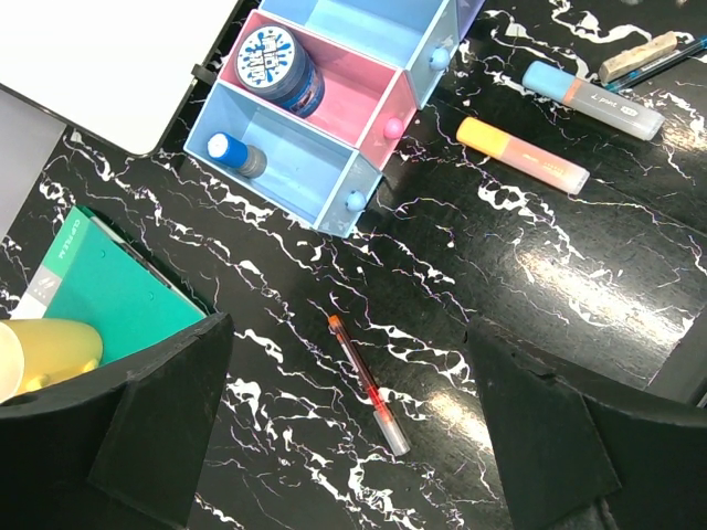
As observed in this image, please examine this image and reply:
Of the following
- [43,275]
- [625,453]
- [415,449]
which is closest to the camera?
[625,453]

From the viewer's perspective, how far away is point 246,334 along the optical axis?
0.453m

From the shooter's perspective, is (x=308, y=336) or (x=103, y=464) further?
(x=308, y=336)

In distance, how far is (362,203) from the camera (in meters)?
0.388

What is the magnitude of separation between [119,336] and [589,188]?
1.668ft

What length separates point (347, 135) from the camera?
0.437 metres

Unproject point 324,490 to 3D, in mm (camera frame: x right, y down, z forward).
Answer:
(-30, 214, 413)

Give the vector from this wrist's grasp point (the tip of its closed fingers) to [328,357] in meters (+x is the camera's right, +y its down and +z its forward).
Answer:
(-0.024, 0.068, 0.276)

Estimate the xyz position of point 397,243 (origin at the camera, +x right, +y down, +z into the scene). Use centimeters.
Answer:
(4.0, -2.5, 41.6)

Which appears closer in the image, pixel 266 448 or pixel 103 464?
pixel 103 464

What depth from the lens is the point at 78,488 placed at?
6.8 cm

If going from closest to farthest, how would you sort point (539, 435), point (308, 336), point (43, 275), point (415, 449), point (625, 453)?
point (625, 453) → point (539, 435) → point (415, 449) → point (308, 336) → point (43, 275)

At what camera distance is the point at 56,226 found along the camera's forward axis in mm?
546

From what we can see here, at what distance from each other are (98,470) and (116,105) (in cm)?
47.5

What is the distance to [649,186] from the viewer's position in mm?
358

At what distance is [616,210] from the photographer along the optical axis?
36.3 cm

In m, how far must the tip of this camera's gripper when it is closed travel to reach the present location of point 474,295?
0.265

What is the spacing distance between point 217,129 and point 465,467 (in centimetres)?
39.9

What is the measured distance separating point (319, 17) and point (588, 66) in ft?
0.897

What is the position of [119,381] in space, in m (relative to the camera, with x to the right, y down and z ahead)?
(-0.047, 0.022, 0.085)

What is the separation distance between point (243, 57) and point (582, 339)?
393mm

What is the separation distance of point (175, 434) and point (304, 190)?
363 mm

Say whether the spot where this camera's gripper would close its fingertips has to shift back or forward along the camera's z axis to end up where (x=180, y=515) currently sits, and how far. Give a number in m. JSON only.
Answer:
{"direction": "back", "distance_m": 0.042}

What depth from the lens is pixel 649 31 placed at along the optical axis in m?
0.369

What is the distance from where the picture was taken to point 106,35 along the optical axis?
42.2cm

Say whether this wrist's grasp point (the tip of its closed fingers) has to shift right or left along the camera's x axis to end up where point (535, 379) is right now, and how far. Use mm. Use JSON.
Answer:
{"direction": "right", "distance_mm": 42}
